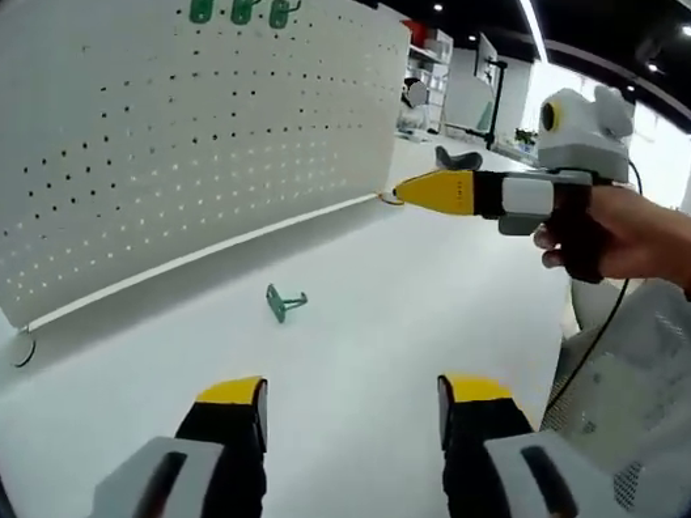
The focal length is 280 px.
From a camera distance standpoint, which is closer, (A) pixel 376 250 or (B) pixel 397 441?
(B) pixel 397 441

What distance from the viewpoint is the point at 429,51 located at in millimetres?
3355

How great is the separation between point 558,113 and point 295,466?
309 millimetres

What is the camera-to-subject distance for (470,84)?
4.147 m

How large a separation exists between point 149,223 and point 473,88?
18.682 feet

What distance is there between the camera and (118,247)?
24.1cm

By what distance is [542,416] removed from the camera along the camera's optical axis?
0.182 meters

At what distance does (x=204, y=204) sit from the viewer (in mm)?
310

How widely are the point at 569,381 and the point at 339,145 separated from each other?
1.552 ft

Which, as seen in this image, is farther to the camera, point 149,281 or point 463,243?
point 463,243

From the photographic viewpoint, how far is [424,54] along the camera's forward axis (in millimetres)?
3165

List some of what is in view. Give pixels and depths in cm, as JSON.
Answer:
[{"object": "white table", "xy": [420, 309], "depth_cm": 30.2}]

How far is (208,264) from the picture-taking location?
1.069ft

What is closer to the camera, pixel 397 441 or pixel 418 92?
pixel 397 441

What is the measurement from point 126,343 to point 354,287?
26.5 cm

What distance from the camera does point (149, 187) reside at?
244 mm

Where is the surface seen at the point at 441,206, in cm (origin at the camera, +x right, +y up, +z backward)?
(5.8, 3.2, -15.9)

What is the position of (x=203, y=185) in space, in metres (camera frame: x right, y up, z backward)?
(-0.172, 0.088, -0.295)
